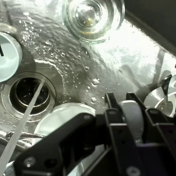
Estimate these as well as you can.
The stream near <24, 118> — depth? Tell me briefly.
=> Estimated at 22.6 cm.
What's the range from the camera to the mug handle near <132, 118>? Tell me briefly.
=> Looks like 12.9 cm.
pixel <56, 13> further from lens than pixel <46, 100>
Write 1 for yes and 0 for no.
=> 0
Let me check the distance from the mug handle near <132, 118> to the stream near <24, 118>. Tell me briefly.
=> Roughly 14.9 cm in a straight line.
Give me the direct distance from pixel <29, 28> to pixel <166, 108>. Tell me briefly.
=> Straight line: 33.2 cm.
